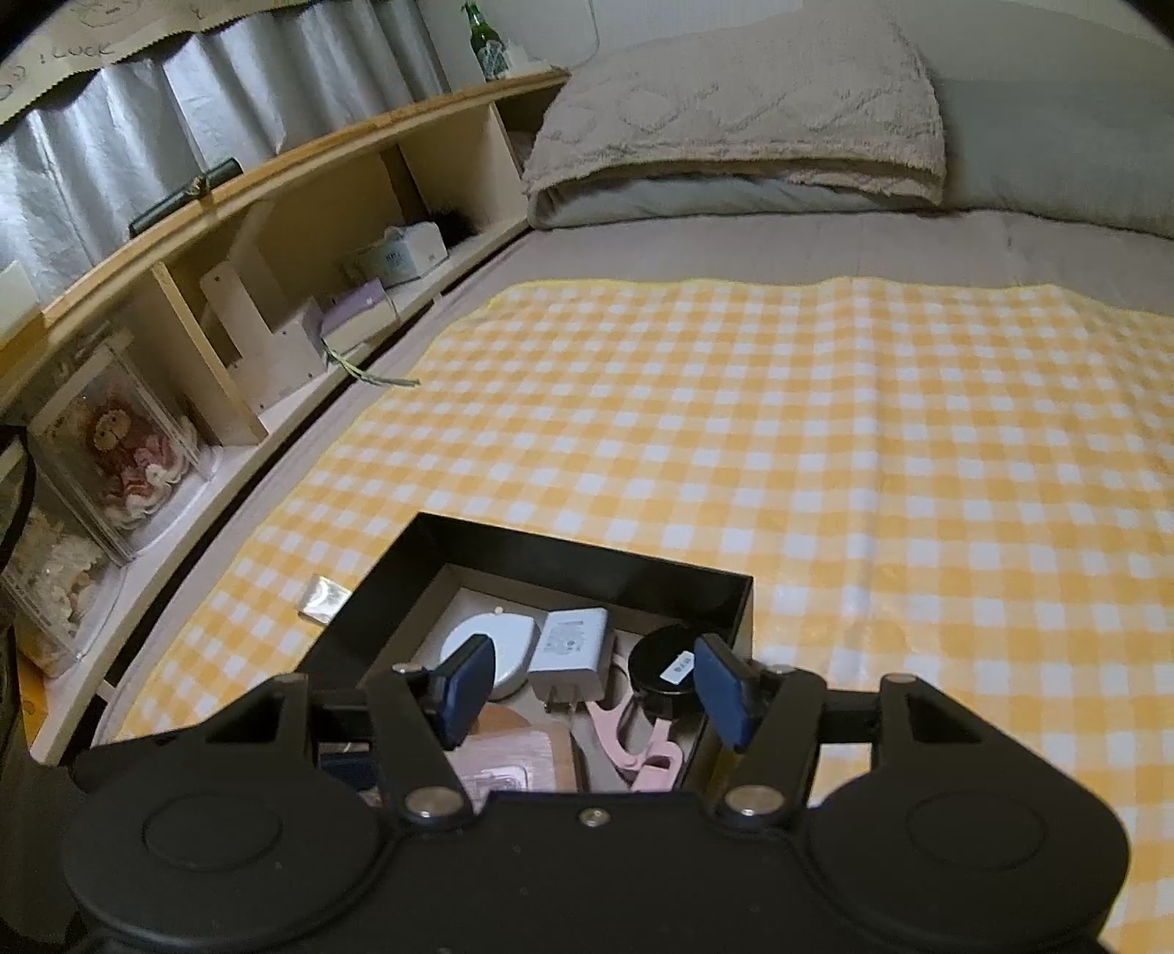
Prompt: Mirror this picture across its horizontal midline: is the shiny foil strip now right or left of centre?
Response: Left.

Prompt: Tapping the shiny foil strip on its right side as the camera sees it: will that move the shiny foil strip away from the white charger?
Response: Yes.

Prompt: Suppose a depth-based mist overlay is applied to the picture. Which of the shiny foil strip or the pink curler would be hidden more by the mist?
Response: The shiny foil strip.

